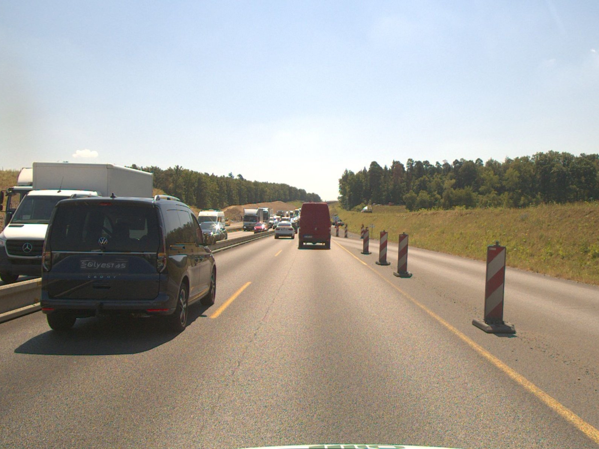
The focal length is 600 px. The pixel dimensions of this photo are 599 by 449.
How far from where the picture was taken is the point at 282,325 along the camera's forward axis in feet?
29.7

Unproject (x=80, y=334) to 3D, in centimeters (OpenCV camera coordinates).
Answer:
(-292, 141, 821)

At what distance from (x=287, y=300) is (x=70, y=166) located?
347 inches

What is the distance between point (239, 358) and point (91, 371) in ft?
5.09

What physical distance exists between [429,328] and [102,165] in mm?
11805

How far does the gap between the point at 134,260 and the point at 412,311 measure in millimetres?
5341

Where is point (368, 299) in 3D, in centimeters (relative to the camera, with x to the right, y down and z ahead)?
(138, 143, 1202)

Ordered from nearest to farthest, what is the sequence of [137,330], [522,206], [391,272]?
[137,330] → [391,272] → [522,206]

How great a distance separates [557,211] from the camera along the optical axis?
110ft

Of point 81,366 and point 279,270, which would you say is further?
point 279,270

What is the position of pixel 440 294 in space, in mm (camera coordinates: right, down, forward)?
(3065, 1457, 13067)

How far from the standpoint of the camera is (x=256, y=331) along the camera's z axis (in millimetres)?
8498

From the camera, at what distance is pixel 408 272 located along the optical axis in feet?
58.5

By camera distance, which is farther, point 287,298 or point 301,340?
point 287,298

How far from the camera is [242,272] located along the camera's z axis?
17929 mm

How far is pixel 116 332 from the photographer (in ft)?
27.5

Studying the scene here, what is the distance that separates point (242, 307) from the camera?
10.8 meters

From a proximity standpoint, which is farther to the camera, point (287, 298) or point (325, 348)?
point (287, 298)

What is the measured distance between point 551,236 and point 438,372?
25.7 metres

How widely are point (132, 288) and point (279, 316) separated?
3515mm

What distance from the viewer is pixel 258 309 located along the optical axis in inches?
422

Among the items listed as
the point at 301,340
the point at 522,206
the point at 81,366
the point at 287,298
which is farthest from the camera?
the point at 522,206

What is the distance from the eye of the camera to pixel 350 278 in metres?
16.8
